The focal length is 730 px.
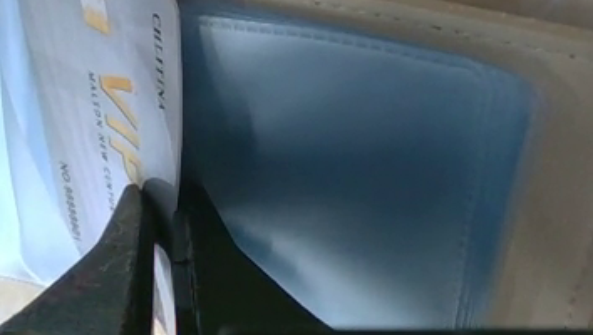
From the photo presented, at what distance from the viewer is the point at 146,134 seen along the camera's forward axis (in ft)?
0.438

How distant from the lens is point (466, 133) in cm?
11.2

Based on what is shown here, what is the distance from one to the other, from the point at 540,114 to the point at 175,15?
5.7 centimetres

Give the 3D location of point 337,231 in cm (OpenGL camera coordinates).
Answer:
(0.7, -1.1, -13.1)

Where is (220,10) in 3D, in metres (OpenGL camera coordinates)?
(-0.013, 0.026, -0.119)

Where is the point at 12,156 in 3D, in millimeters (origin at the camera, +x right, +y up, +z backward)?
(-71, 2, -174)

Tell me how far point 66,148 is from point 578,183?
0.104 meters

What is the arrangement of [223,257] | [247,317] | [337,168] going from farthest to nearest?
[337,168], [223,257], [247,317]

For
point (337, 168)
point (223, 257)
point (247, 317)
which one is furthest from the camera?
point (337, 168)

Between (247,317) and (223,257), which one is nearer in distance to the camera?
(247,317)

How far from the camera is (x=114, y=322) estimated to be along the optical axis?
0.260 ft

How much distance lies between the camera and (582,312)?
0.120 m

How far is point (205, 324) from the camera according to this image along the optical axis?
81mm

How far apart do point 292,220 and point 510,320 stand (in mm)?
39

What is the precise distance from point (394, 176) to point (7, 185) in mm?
107

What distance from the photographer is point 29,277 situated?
200mm

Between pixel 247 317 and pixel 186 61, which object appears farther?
pixel 186 61

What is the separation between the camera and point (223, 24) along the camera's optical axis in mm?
118

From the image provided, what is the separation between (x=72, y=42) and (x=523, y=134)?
8.4 centimetres

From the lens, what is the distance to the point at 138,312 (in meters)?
0.084

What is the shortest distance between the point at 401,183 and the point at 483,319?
27mm

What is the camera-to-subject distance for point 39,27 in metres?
0.143

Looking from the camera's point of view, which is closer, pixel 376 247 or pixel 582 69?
pixel 582 69
